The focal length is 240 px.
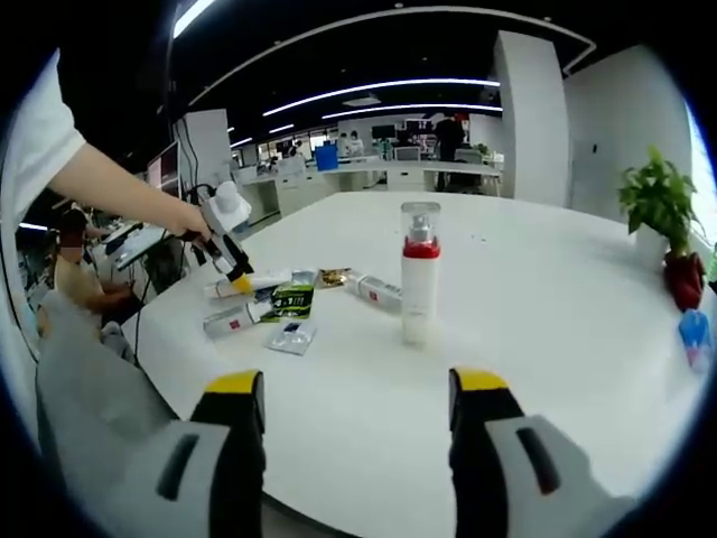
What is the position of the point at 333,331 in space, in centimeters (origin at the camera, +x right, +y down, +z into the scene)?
(-3.2, 8.7, 31.2)

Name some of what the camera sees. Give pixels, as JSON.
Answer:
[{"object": "potted plant", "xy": [661, 219]}]

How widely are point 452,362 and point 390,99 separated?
254.75 inches

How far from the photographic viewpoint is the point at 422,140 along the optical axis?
14.011ft

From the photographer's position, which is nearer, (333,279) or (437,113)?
(333,279)

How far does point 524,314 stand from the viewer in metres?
0.28

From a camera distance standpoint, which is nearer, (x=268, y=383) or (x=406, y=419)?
(x=406, y=419)

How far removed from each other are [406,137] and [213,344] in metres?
5.24

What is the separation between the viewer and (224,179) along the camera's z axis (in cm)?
343.1

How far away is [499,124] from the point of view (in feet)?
14.24

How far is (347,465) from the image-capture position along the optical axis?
15.0cm

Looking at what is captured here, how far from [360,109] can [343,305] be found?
628.2 cm

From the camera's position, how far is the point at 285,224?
80.1 cm

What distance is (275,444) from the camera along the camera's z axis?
16.8 cm

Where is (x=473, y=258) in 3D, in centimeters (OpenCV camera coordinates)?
(24.2, -1.9, 44.6)

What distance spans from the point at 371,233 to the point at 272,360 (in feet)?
1.44

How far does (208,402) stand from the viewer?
0.221ft

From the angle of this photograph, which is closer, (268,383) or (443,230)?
(268,383)
